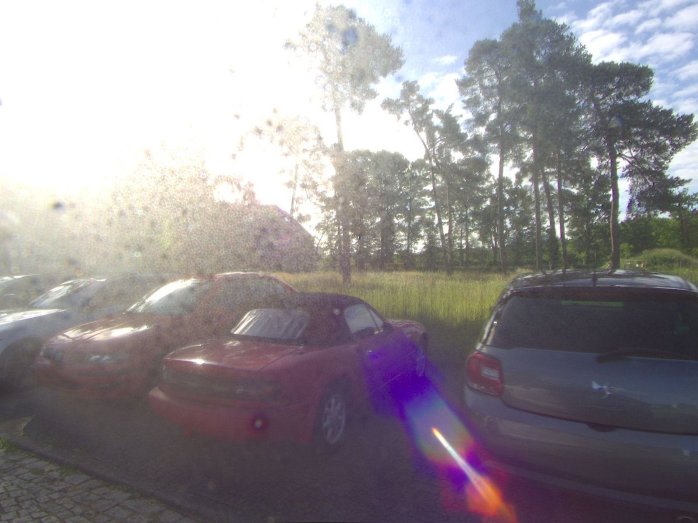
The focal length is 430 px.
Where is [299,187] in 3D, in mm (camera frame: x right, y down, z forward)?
(-7106, -10105, 60902)

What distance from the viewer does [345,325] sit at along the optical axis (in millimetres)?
3989

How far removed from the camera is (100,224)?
35.4 meters

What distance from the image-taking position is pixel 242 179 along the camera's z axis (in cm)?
1533

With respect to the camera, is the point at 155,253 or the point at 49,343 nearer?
the point at 49,343

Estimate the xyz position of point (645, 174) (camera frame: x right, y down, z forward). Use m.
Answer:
(25.80, -7.28, 39.31)

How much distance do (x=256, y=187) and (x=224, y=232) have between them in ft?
7.62

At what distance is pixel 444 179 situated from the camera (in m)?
50.9

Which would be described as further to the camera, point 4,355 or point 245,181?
point 245,181

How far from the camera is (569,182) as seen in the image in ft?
147

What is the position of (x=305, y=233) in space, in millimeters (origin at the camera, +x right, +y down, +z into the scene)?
(-6113, -3641, 58272)

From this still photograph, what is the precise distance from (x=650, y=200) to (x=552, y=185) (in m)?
10.1

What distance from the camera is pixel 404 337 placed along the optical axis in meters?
4.91

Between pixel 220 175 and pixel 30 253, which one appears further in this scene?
pixel 30 253

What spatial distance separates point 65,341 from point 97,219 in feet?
115

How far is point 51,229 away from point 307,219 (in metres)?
35.0

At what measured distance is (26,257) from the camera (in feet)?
173

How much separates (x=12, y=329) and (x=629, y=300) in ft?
21.6

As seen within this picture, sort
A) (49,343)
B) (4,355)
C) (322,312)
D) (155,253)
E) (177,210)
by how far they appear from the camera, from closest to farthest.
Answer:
(322,312), (49,343), (4,355), (177,210), (155,253)

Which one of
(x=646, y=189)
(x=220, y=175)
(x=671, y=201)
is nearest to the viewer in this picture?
(x=220, y=175)

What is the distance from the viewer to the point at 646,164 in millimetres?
41677

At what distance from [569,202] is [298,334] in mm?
50110

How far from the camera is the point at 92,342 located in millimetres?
4459
